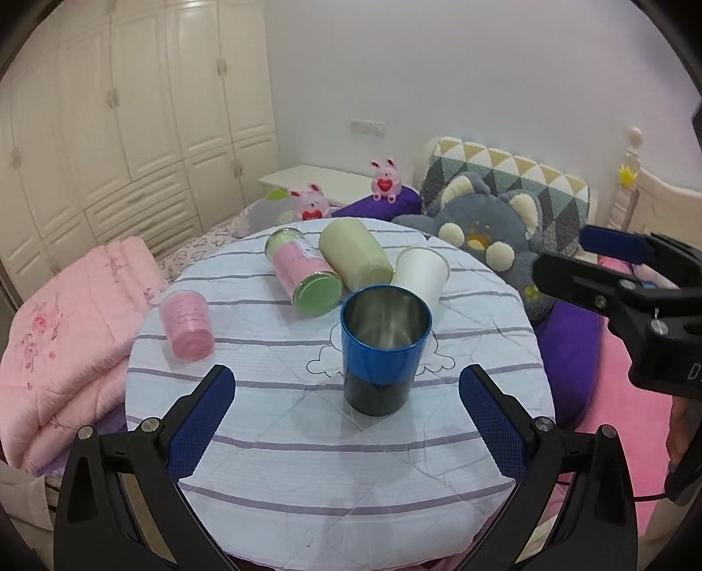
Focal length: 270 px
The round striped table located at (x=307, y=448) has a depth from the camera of 0.209m.
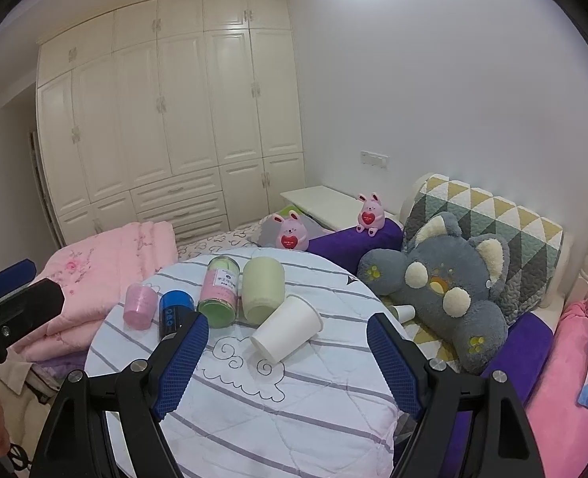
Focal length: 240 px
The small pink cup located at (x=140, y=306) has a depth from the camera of 0.365m.
